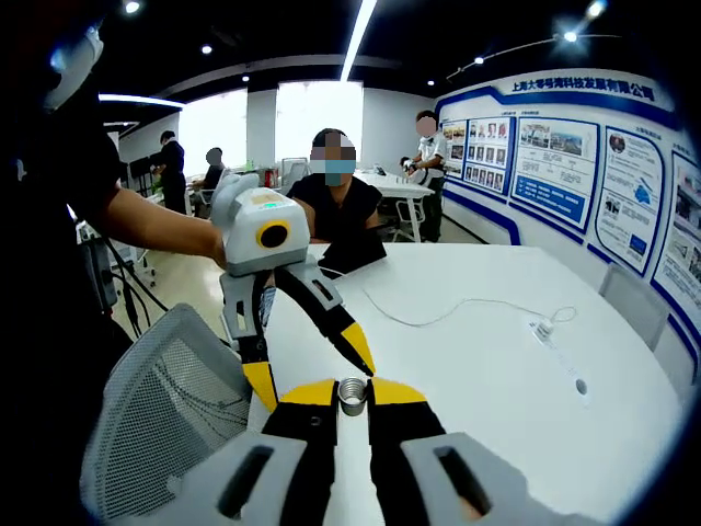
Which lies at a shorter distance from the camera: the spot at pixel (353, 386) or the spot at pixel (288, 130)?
spot at pixel (353, 386)
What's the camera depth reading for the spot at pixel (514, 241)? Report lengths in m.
2.34
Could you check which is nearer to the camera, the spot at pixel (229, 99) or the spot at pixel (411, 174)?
spot at pixel (411, 174)
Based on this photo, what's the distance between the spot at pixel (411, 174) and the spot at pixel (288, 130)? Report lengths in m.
2.73
